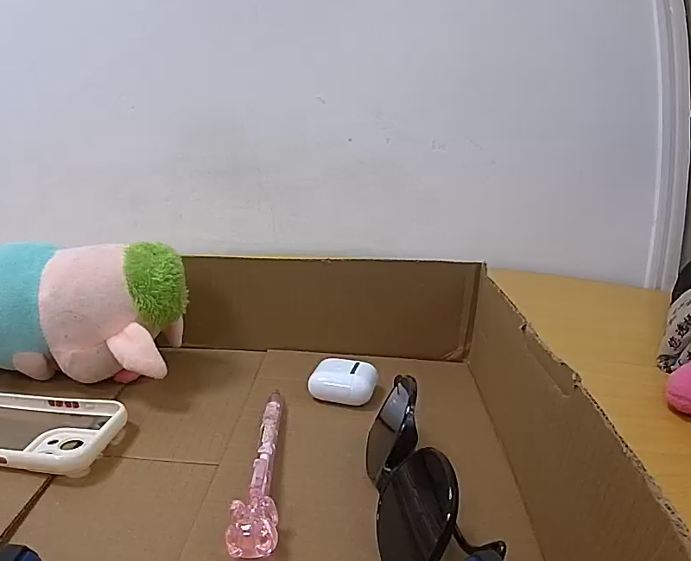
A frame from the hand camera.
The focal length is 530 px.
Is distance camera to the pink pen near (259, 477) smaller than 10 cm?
no
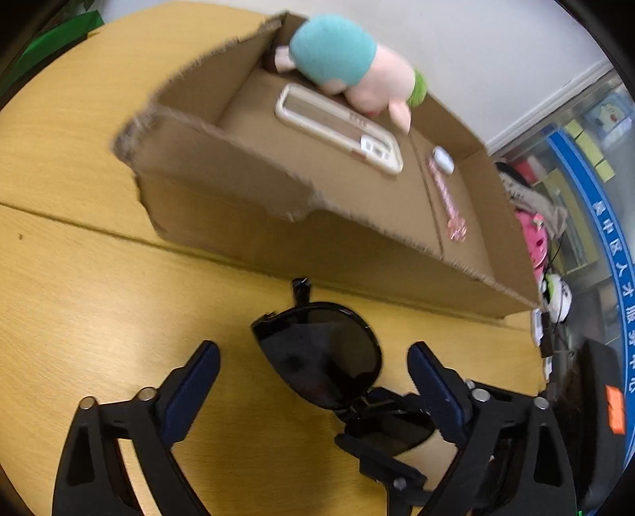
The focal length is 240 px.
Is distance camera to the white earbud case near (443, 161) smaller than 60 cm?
yes
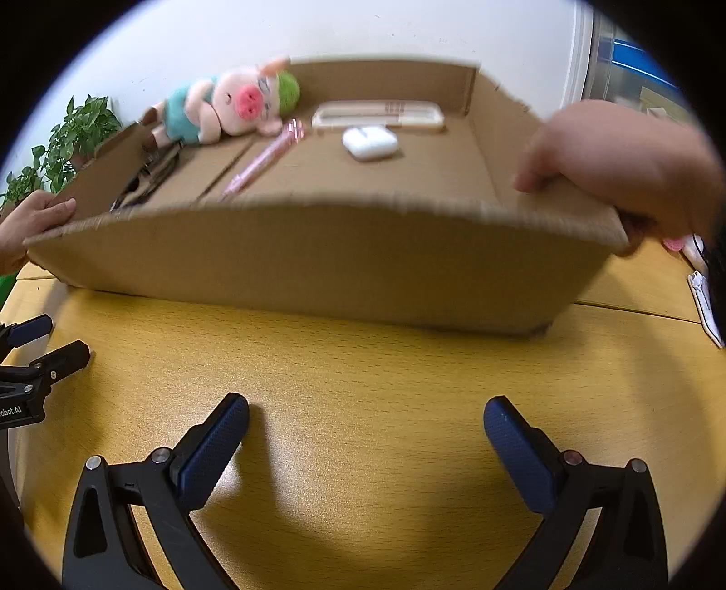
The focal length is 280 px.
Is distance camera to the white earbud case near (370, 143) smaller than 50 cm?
yes
